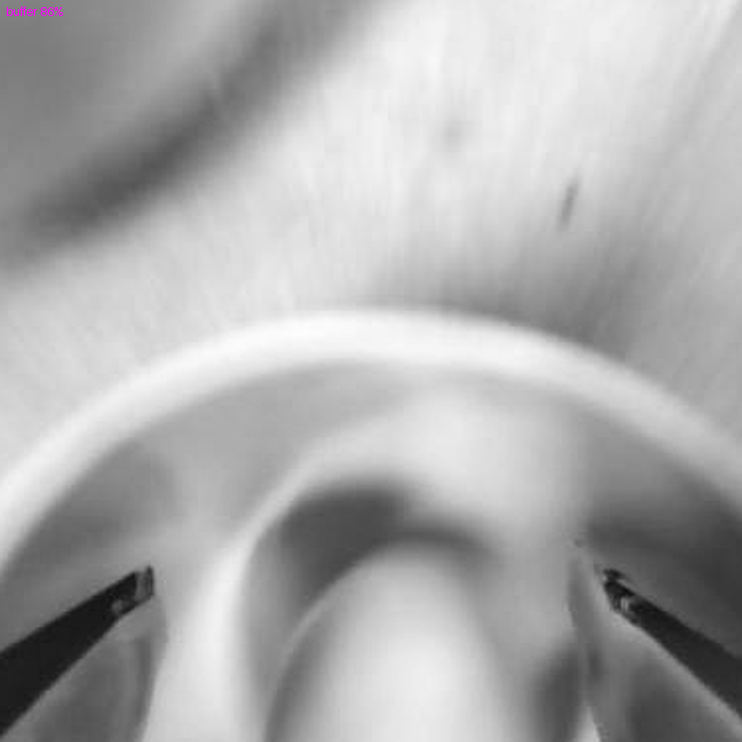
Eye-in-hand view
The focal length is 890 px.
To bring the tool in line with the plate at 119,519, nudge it left.
